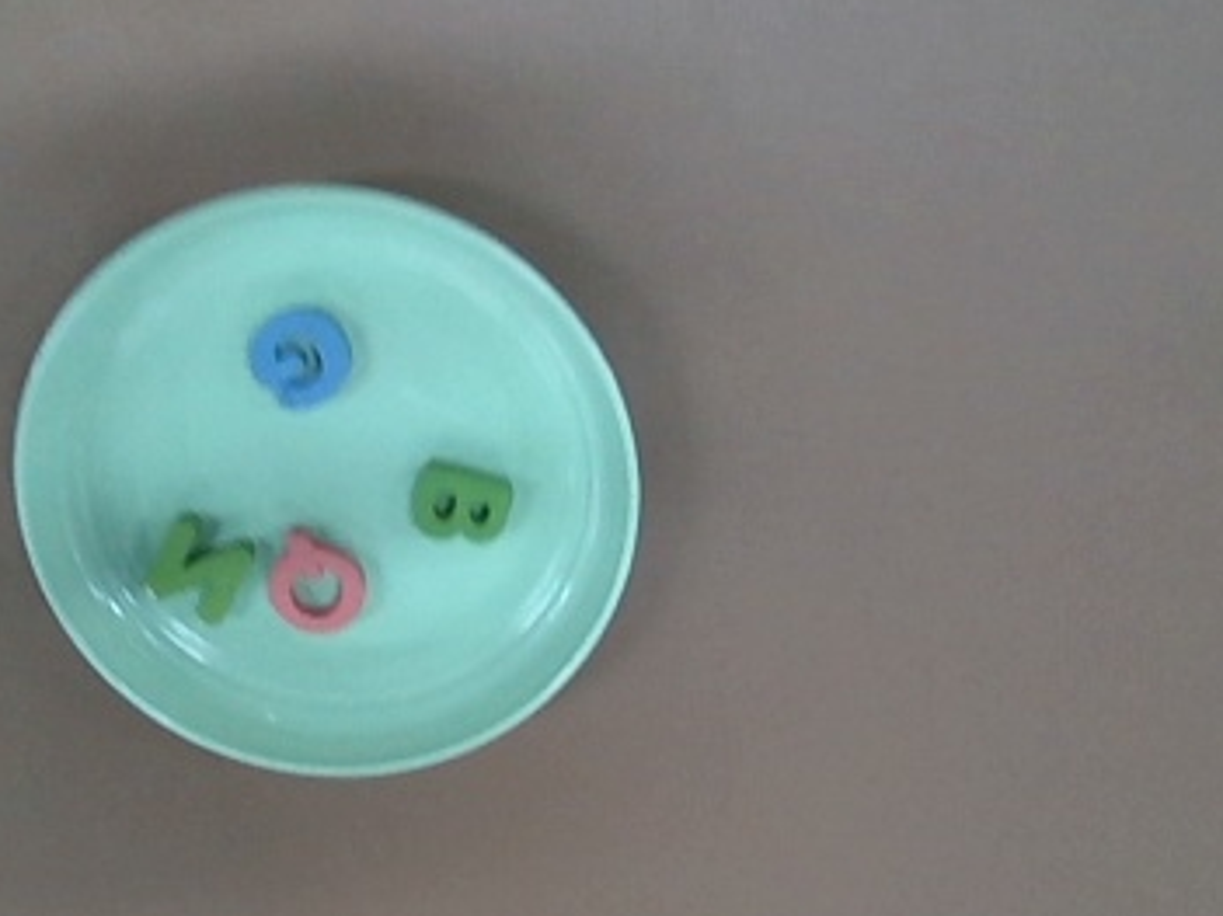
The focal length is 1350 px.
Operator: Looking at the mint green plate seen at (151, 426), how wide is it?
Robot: The mint green plate seen at (151, 426): about 19.6 centimeters.
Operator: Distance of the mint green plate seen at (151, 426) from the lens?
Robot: 44.1 centimeters from the camera.
